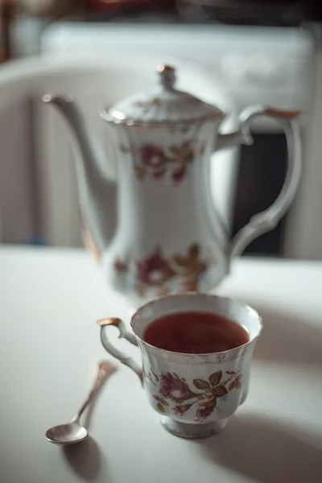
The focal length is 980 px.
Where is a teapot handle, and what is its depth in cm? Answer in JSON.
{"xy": [290, 178], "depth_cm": 91.7}
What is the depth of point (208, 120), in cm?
86.4
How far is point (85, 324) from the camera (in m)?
0.913
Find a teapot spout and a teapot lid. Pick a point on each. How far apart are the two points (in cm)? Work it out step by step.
Teapot spout: at (89, 176), depth ≈ 90.7 cm
Teapot lid: at (163, 105), depth ≈ 86.4 cm
Offset across the image ≈ 9.0 cm
Depth offset = 90.7 − 86.4 = 4.3 cm
Total distance = √(offset across the image² + depth offset²) = √(9.0² + 4.3²) = 10.0 cm
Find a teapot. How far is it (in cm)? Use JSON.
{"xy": [167, 188], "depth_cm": 88.3}
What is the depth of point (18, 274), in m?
1.020
